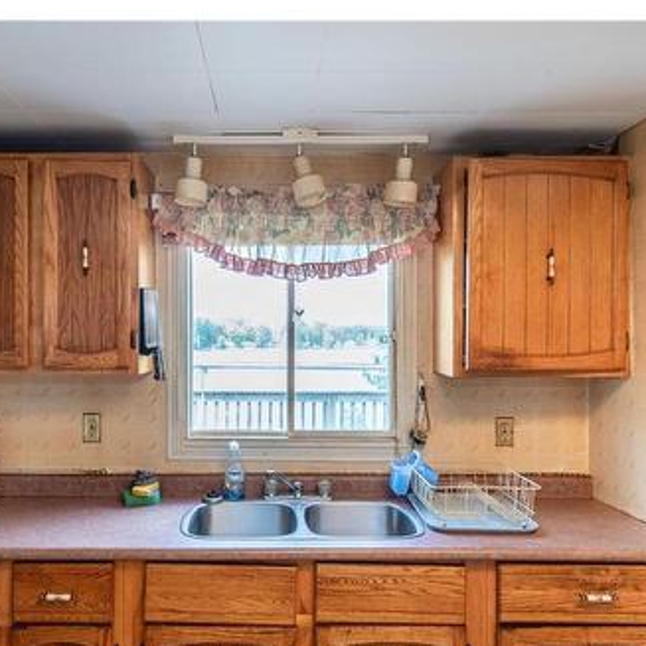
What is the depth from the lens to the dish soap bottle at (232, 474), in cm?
208.4
